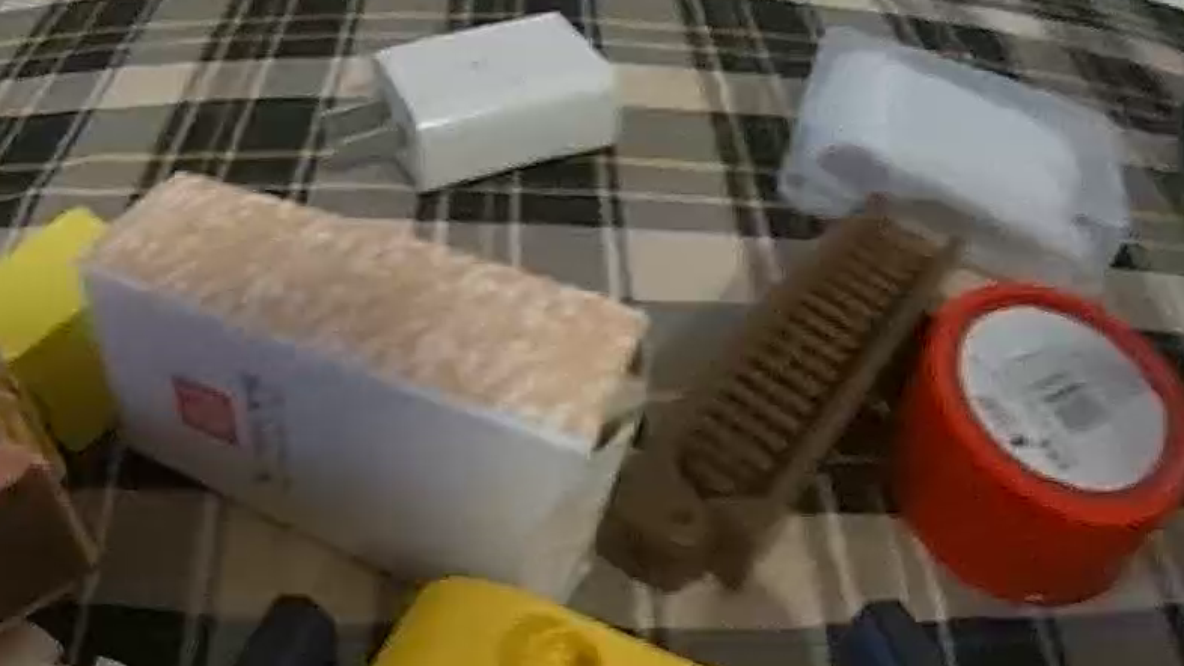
**Which side of the brown comb is the inner side, facing the small yellow block at (x=53, y=317), in the image, right or left?**
left

**If the red tape roll gets towed away from the middle of the image, which side goes last, left or right?**
left

**If each object's y is its pixel distance from the top edge of the image, which is farther from zero, the white charger or the small yellow block at (x=53, y=317)?**
the small yellow block

**To keep a tool well away from the white charger, on which side of the red tape roll should it wait, right or left in the image?**
right

**Is the brown comb less or more of a hazard to an arm working on the left side of the view than to one on the right?**
less

**If the arm must approach the white charger from the side without crossing over the small yellow block at (x=53, y=317) in the image, should it come from the left or right?**
right

